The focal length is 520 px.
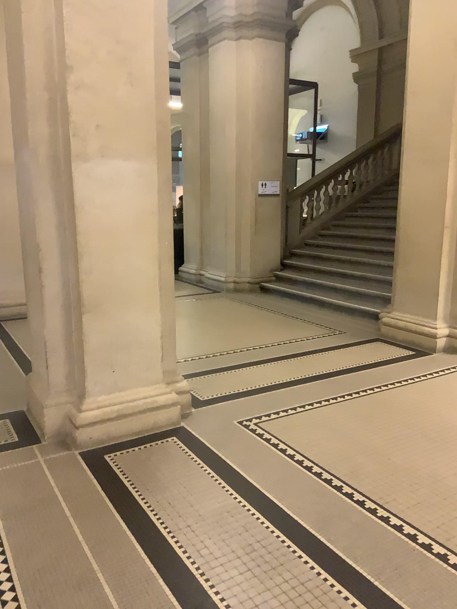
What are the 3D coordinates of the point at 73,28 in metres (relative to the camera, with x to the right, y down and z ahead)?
(-0.86, -1.53, 2.84)

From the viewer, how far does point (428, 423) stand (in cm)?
349

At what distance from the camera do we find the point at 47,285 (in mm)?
3219

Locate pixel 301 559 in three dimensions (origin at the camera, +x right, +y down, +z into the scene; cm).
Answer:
(31, 108, 221)

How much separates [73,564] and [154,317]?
5.24 feet

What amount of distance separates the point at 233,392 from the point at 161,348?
32.6 inches

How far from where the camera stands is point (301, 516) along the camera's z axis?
2502 mm

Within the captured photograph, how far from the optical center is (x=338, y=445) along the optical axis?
10.5 ft

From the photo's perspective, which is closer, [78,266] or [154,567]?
[154,567]

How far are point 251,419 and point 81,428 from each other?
3.73 ft

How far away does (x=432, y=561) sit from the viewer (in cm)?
219

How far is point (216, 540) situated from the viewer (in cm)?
232

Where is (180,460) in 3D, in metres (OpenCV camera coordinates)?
(-0.28, 0.91, 3.03)

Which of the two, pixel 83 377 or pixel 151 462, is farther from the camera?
pixel 83 377

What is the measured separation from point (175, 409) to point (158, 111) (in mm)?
1963

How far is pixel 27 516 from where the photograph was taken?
250 cm

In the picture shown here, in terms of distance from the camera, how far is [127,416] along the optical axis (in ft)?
11.0

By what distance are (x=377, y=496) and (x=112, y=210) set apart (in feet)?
7.21

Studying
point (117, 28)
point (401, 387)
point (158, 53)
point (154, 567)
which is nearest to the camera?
point (154, 567)

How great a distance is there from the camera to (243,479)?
2821mm

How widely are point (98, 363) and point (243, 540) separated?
4.82ft

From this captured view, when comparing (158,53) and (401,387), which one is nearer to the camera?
(158,53)

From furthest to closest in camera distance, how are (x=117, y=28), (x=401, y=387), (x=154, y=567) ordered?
(x=401, y=387)
(x=117, y=28)
(x=154, y=567)
